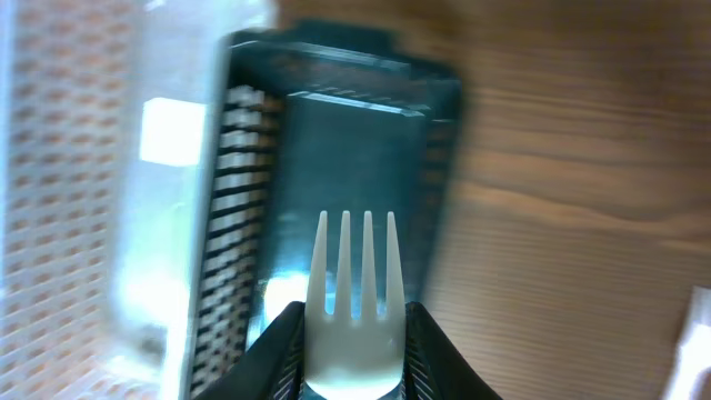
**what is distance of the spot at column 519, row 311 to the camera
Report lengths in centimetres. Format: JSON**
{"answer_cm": 26.4}

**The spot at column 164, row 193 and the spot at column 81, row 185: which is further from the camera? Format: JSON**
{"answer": "spot at column 164, row 193"}

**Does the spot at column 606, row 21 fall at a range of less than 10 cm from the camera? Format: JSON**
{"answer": false}

